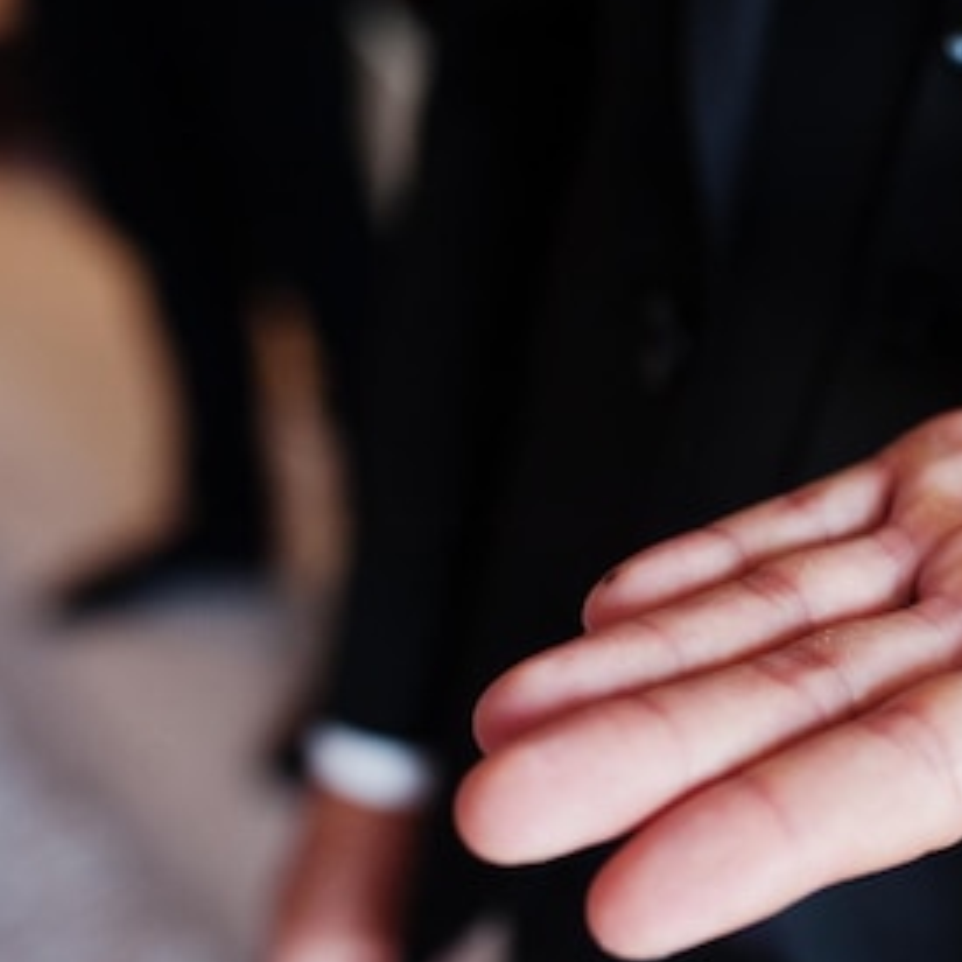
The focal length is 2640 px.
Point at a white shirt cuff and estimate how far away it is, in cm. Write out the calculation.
Position in the image: (365, 767)
Endpoints: (302, 746), (428, 792)
Size in the image = √((428 − 302)² + (792 − 746)²) = 134 px
Actual size ≈ 6.0 cm
Depth = focal length × actual size / size in the image = 2640 × 6.0 / 134 = 118.2 cm
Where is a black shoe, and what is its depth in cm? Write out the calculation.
Position in the image: (155, 578)
Endpoints: (54, 599), (260, 554)
Size in the image = √((260 − 54)² + (599 − 554)²) = 211 px
Actual size ≈ 22.9 cm
Depth = focal length × actual size / size in the image = 2640 × 22.9 / 211 = 286.5 cm
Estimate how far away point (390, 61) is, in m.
3.255
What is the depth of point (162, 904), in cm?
237.5
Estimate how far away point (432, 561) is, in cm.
117.0
